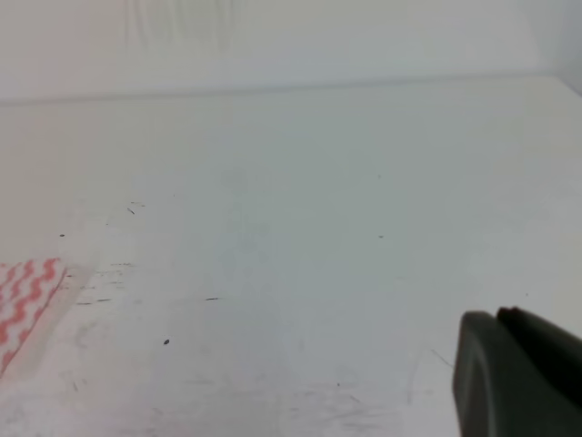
the pink towel at (23, 295) z-depth: 38.1 cm
deeper of the spot at (517, 141) and the spot at (428, 364): the spot at (517, 141)
camera-to-spot at (130, 66) distance: 69.0 cm
the spot at (219, 313) depth: 36.1 cm
the spot at (140, 38) distance from viewpoint: 66.9 cm
camera depth of the spot at (506, 284): 36.9 cm
spatial distance the pink towel at (23, 295) to the spot at (130, 66): 39.7 cm
